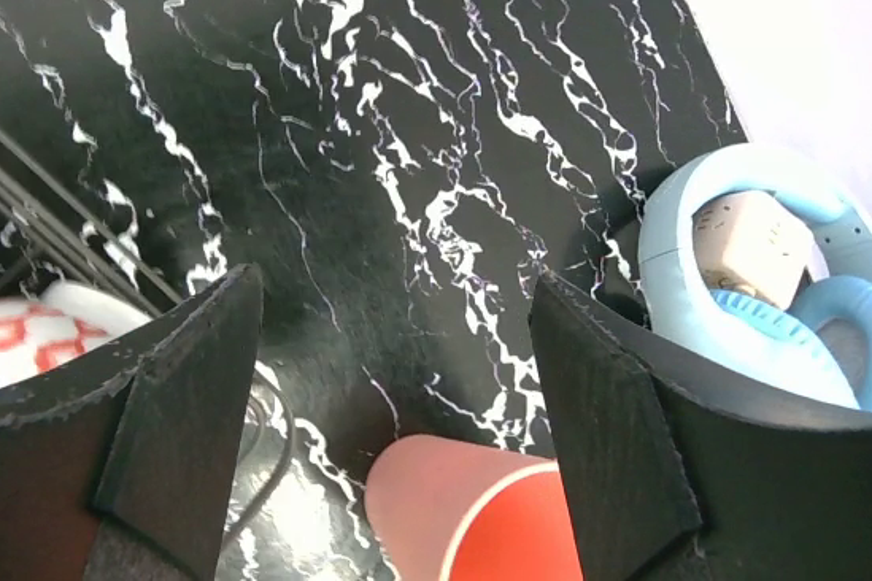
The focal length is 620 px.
Which way, right or left in the image, would the blue headphones at (767, 343) be shoved if the cup at (458, 510) were pushed straight into it? right
Sweeping your eyes left to right across the picture, which one do you see second, the cup at (458, 510) or the blue headphones at (767, 343)? the blue headphones
If you pan a magnifier downward starting at the photo's top edge, which of the blue headphones at (767, 343) or the cup at (458, 510) does it pass over first? the blue headphones
First claim: the blue headphones at (767, 343) is not nearer the camera than the cup at (458, 510). Second claim: the cup at (458, 510) is not nearer the camera than the blue headphones at (767, 343). Which is mistaken, the second claim or the first claim? the second claim
If the blue headphones at (767, 343) were put where the cup at (458, 510) is and the cup at (458, 510) where the blue headphones at (767, 343) is, would the cup at (458, 510) be moving away from the camera? yes
